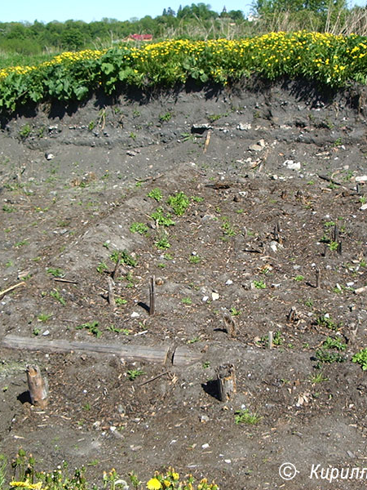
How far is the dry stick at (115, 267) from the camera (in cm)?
753.3
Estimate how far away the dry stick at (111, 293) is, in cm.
697.3
